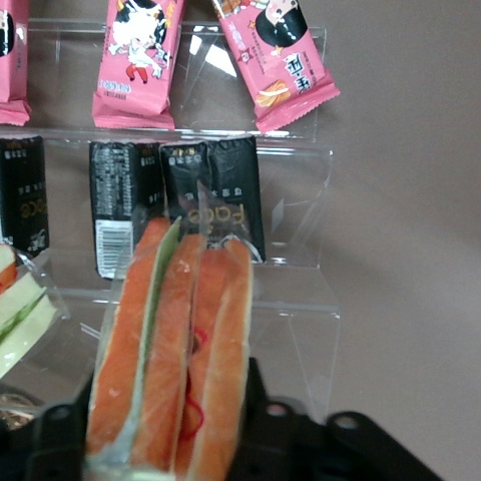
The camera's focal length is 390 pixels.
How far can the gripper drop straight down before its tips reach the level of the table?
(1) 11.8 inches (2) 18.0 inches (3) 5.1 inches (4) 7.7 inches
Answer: 4
